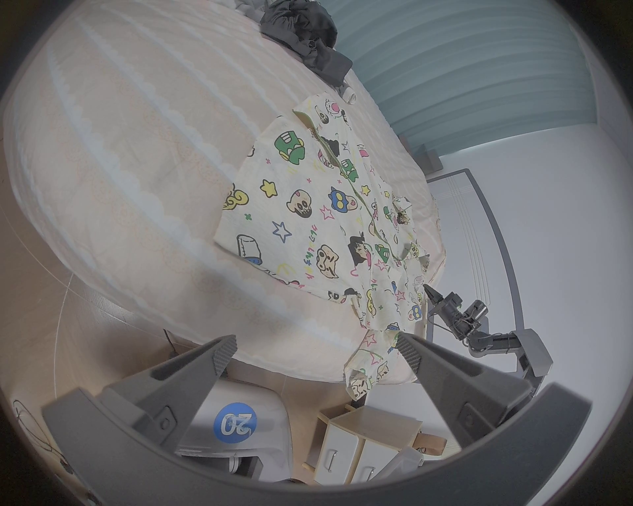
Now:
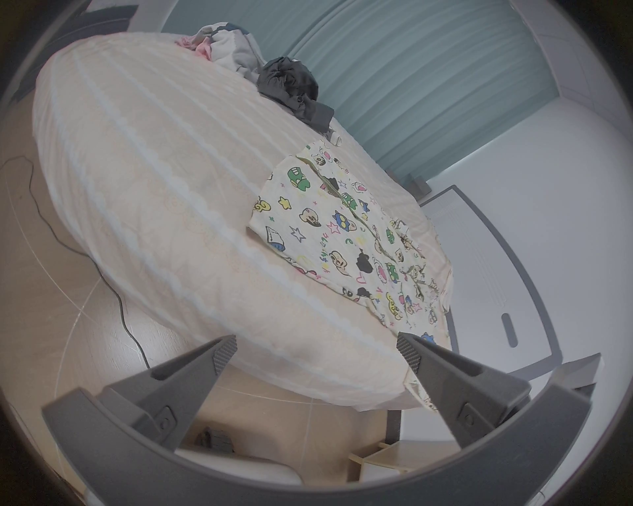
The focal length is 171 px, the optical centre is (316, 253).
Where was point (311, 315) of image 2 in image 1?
[288, 328]
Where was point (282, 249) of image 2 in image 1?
[258, 263]
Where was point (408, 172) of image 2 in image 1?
[423, 142]
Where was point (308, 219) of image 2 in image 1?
[296, 208]
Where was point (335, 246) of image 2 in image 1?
[326, 238]
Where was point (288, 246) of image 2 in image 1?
[266, 257]
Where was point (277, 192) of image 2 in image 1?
[260, 174]
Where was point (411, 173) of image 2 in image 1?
[426, 144]
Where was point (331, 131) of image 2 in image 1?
[346, 86]
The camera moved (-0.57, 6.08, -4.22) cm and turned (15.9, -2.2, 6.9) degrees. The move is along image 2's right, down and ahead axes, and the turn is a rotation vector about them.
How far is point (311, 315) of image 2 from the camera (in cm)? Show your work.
In image 1: (288, 328)
Lens distortion: small
With the camera's turn undone = (288, 328) rotated by (-15.9, 2.2, -6.9) degrees = (304, 397)
Parallax in y = 397 - 315 = 82 px
Pixels from centre = 397 - 253 = 144 px
Depth = (focal length * move down - pixels from centre * move ahead) / parallax = (171 * 6.08 - 144 * (-4.22)) / 82 = (1039.68 - (-607.68)) / 82 = 1647.36 / 82 = 20.1 cm
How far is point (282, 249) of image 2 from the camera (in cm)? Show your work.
In image 1: (258, 263)
Lens distortion: small
With the camera's turn undone = (258, 263) rotated by (-15.9, 2.2, -6.9) degrees = (267, 319)
Parallax in y = 319 - 249 = 70 px
Pixels from centre = 319 - 253 = 66 px
Depth = (focal length * move down - pixels from centre * move ahead) / parallax = (171 * 6.08 - 66 * (-4.22)) / 70 = (1039.68 - (-278.52)) / 70 = 1318.2 / 70 = 18.8 cm
